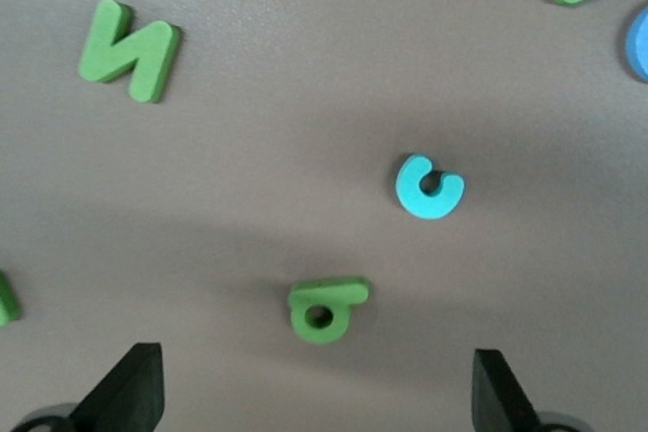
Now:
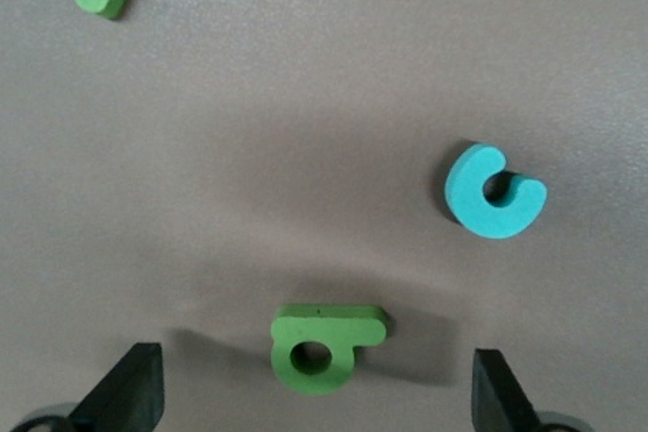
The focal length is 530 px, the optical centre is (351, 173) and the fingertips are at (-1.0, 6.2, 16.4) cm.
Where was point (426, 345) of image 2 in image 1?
[399, 298]
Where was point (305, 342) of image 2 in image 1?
[313, 306]
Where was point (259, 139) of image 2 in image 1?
[263, 170]
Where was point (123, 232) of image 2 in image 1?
[178, 246]
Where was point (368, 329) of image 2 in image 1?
[355, 291]
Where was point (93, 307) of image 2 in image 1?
[164, 298]
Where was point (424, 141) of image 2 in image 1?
[376, 157]
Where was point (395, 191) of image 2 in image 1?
[362, 194]
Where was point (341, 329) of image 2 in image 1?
[336, 294]
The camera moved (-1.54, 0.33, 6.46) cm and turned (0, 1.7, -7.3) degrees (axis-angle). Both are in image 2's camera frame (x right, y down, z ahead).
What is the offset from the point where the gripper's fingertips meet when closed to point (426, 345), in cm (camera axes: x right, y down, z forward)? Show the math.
In image 1: (399, 298)
Lens distortion: small
Without the rotation = (399, 298) rotated by (0, -1.7, 7.3) degrees = (367, 302)
Parallax in x = 367 - 426 = -59 px
Pixels from centre = 367 - 351 = 16 px
Depth = (focal length × move right - pixels from centre × move ahead) / parallax = (530 × (-1.54) - 16 × 6.46) / (-59) = (-816.2 - 103.36) / (-59) = -919.56 / (-59) = 15.6 cm
Right of the camera = (x - centre x) × depth / focal length = (426 - 351) × 15.6 / 530 = 2.2 cm
Down from the camera = (y - centre y) × depth / focal length = (345 - 173) × 15.6 / 530 = 5.1 cm
Offset = (right, down, depth) - fingertips = (2.2, 5.1, 15.6) - (-1.0, 6.2, 16.4) = (3.2, -1.1, -0.8) cm
Between the fingers? maybe
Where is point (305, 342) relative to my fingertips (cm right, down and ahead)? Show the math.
In image 1: (313, 306)
Lens distortion: small
Without the rotation = (313, 306) rotated by (0, -1.7, 7.3) degrees = (281, 299)
Parallax in y = 299 - 342 = -43 px
Pixels from centre = 299 - 173 = 126 px
Depth = (focal length × move down - pixels from centre × move ahead) / parallax = (530 × 0.33 - 126 × 6.46) / (-43) = (174.9 - 813.96) / (-43) = -639.06 / (-43) = 14.9 cm
Right of the camera = (x - centre x) × depth / focal length = (305 - 351) × 14.9 / 530 = -1.3 cm
Down from the camera = (y - centre y) × depth / focal length = (342 - 173) × 14.9 / 530 = 4.8 cm
Offset = (right, down, depth) - fingertips = (-1.3, 4.8, 14.9) - (-1.0, 6.2, 16.4) = (-0.3, -1.4, -1.5) cm
Between the fingers? maybe
